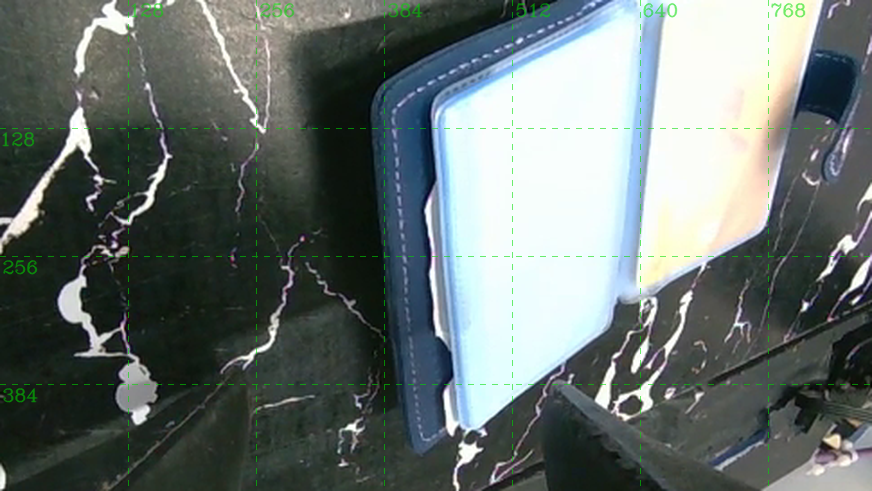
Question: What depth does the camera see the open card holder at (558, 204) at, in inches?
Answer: around 6.7 inches

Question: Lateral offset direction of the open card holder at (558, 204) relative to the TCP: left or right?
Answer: right

